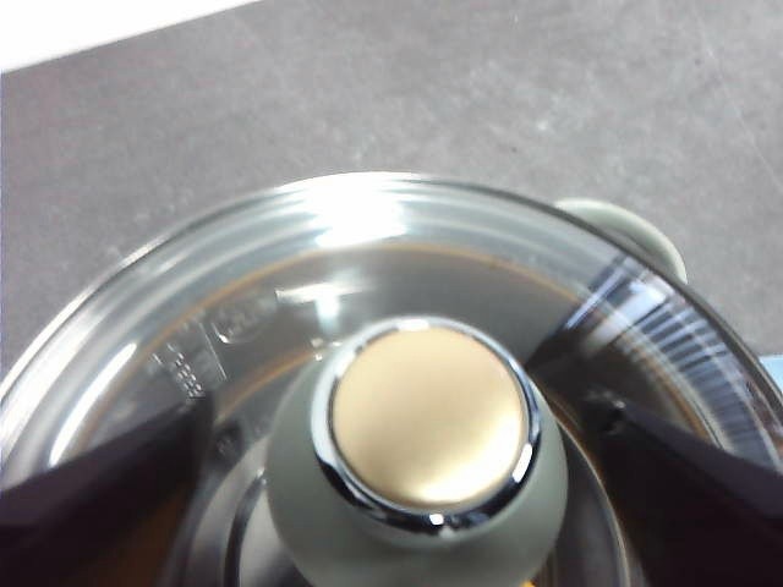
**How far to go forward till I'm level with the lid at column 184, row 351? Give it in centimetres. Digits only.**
5.7

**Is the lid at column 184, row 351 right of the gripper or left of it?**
left

